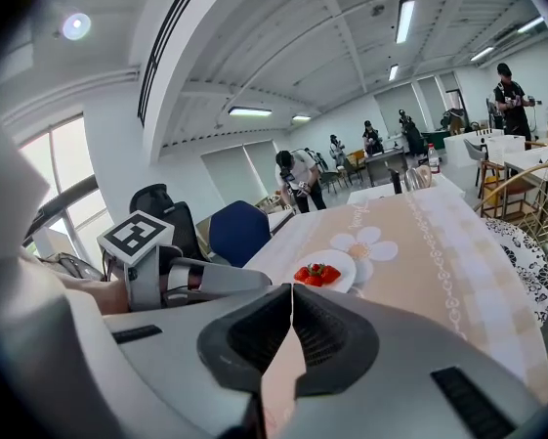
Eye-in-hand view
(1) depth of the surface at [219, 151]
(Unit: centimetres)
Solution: Roughly 374.5 centimetres from the viewpoint.
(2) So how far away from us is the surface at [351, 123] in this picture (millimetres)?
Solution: 3899 millimetres from the camera.
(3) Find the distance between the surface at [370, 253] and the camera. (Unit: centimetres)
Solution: It's 26.5 centimetres away.
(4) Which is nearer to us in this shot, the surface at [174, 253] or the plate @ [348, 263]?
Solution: The surface at [174, 253] is closer to the camera.
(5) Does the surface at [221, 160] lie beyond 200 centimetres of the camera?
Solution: Yes
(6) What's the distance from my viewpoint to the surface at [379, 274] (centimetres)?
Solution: I'd say 21.5 centimetres.
